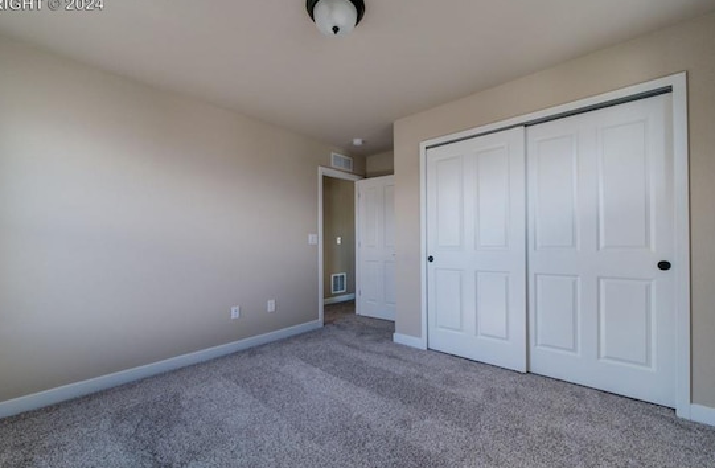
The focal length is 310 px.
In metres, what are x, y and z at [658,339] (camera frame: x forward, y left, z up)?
(1.94, -1.94, -0.68)

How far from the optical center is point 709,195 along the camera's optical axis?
5.81 ft

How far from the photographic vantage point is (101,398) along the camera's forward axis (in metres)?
2.21

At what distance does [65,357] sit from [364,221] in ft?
11.1

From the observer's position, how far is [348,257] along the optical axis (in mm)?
6012

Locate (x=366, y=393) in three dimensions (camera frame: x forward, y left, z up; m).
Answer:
(2.20, -0.07, -1.14)

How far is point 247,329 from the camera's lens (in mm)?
3260

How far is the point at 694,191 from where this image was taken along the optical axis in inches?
71.4

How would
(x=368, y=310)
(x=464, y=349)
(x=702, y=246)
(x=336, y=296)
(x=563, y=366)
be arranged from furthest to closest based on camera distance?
(x=336, y=296), (x=368, y=310), (x=464, y=349), (x=563, y=366), (x=702, y=246)

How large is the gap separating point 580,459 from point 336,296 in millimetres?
4503

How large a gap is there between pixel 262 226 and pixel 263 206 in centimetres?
22

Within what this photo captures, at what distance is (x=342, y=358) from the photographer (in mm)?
2869

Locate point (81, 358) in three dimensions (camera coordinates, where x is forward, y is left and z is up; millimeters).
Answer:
(2273, 1984, -902)

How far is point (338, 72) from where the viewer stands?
245 cm

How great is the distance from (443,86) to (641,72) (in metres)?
1.32

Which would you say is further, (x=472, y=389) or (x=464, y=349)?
(x=464, y=349)

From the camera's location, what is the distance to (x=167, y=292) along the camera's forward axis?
2.71 metres

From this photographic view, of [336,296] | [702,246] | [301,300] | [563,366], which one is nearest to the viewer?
[702,246]

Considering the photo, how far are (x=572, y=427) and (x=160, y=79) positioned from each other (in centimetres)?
378

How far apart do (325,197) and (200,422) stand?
4.26m

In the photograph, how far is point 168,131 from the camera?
2784 millimetres

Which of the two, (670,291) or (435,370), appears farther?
(435,370)

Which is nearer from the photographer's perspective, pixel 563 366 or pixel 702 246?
pixel 702 246
